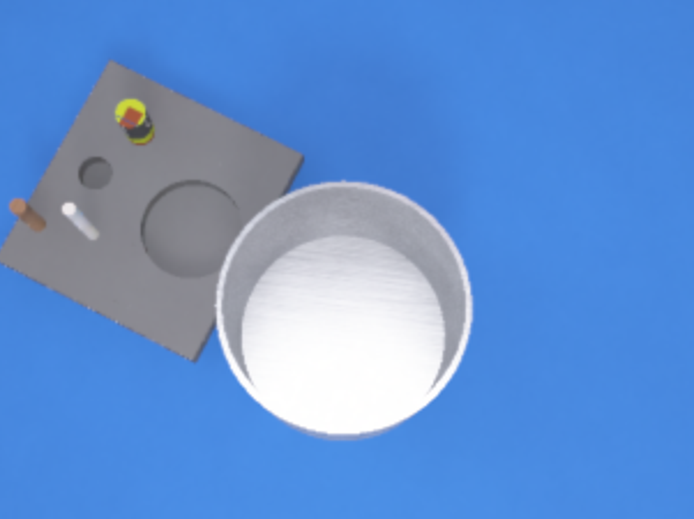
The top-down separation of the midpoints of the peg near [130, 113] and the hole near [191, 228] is 5 centimetres.
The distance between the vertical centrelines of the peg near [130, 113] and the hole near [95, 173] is 3 centimetres.
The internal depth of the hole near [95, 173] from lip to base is 1 centimetre.
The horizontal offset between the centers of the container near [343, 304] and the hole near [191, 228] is 9 centimetres.
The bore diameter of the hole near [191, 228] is 5 centimetres.
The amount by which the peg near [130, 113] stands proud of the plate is 2 centimetres.
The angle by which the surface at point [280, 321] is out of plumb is 90 degrees.
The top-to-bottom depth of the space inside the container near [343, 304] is 8 centimetres.
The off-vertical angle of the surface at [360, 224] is 1 degree.
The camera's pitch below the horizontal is 77 degrees.
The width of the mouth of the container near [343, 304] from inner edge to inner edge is 10 centimetres.
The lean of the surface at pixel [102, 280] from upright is 90 degrees.
